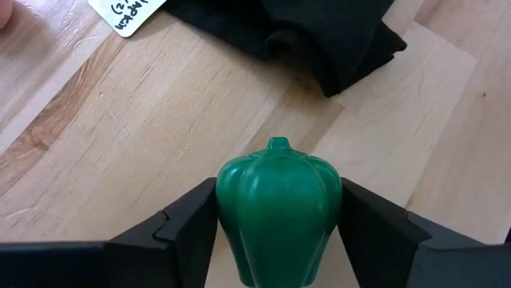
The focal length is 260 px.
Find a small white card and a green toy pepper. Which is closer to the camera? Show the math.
Small white card: pixel (124, 13), depth ≈ 13.6 cm
Green toy pepper: pixel (279, 189), depth ≈ 8.4 cm
Compare the depths: 8.4 < 13.6
Answer: green toy pepper
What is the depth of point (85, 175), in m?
0.125
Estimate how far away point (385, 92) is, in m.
0.139
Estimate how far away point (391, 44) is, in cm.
13.0
